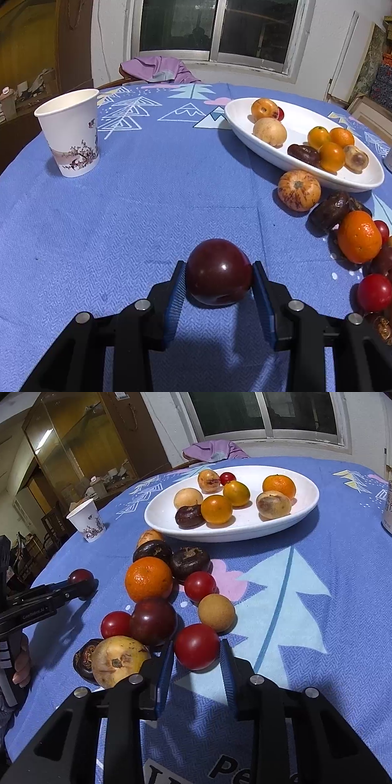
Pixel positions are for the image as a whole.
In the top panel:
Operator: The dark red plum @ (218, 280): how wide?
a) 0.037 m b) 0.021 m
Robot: a
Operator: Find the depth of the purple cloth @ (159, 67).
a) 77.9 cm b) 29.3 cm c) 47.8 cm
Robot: a
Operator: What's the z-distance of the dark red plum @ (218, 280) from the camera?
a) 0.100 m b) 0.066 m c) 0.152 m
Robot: a
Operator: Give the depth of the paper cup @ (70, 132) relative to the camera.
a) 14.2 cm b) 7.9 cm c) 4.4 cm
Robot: a
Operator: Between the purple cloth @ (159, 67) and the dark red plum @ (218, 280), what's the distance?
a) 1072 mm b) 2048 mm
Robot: a
